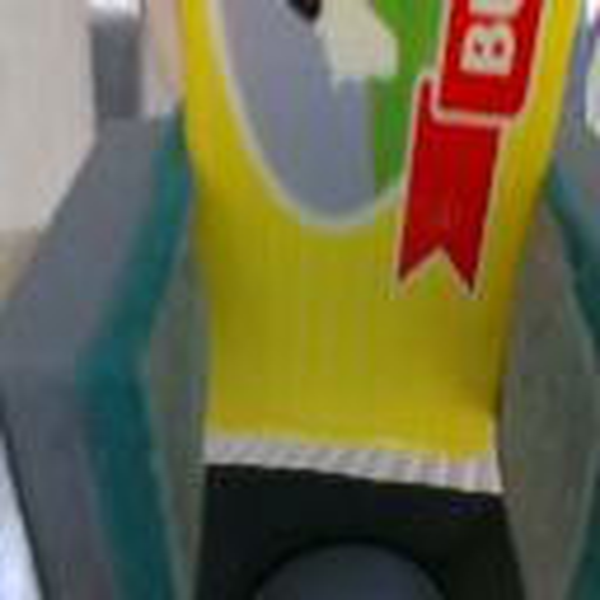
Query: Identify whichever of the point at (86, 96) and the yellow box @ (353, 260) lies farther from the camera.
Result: The point at (86, 96) is the farther one.
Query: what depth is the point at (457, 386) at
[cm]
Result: Close to 8.4 centimeters.
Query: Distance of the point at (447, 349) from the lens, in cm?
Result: The depth is 8.2 centimeters.
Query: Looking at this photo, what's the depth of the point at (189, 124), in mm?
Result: I'd say 72 millimeters.
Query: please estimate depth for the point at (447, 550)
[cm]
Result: Roughly 26.5 centimeters.
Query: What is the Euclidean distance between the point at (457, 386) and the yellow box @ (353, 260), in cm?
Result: 2.2 centimeters or so.
